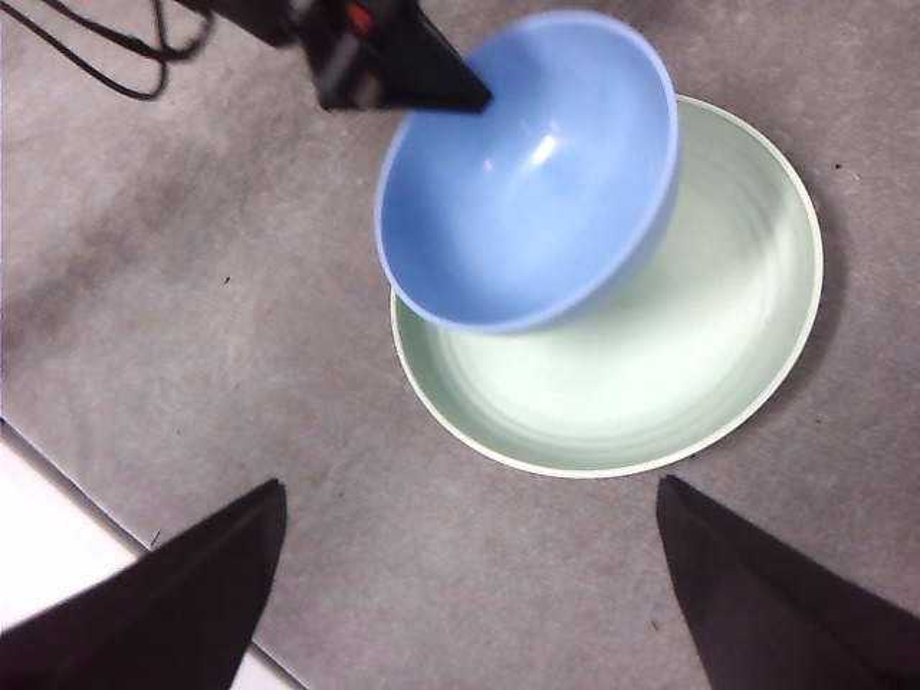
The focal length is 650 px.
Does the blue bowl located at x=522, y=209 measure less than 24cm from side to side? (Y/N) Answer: Y
